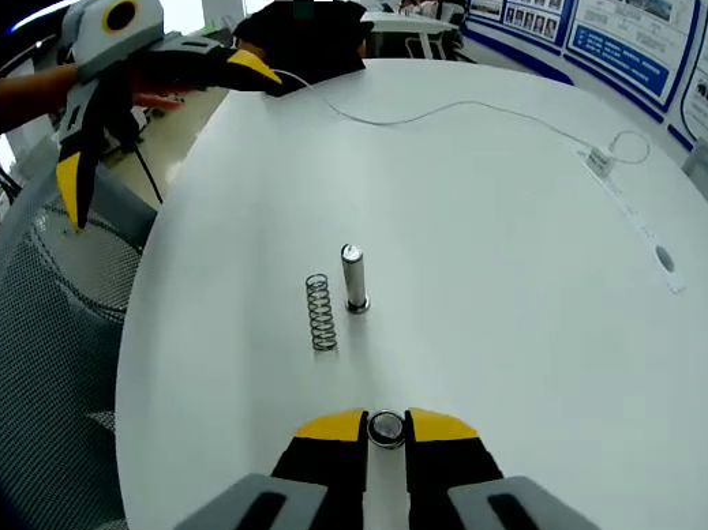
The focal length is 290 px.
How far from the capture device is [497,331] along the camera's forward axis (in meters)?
0.176

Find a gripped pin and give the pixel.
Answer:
[384, 431]

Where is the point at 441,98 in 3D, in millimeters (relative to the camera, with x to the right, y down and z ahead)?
(139, -285, 414)

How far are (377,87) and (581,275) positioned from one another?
447mm

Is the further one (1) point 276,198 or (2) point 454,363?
(1) point 276,198

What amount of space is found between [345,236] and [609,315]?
240 mm

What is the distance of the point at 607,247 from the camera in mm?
214

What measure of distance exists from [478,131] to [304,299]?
32.4 centimetres

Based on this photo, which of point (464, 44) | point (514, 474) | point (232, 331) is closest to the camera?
point (514, 474)

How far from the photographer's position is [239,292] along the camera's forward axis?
20.9 cm

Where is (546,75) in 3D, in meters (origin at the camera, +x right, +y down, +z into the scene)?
(1.826, -1.947, 1.922)

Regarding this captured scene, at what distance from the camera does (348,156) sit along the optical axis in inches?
12.07

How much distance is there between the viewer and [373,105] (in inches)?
15.52

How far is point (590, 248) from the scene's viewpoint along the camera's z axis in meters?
0.214

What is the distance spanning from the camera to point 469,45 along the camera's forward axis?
3.023 m

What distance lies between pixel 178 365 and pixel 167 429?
0.162ft

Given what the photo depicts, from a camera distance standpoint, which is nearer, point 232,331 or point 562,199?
point 232,331

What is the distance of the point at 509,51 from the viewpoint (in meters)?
2.298
